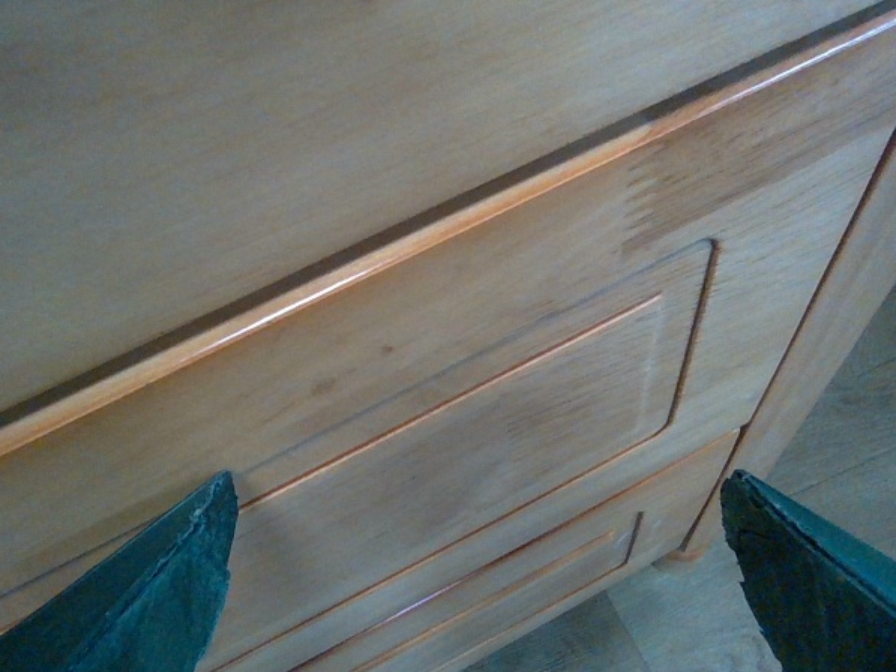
(1) I need to point straight at the drawer at pixel (568,561). How much left/right, how much up/down?
Solution: Right 0.052 m; down 0.122 m.
(2) How much approach distance remains between the fingertips and the drawer at pixel (568,561)?
Solution: About 0.086 m.
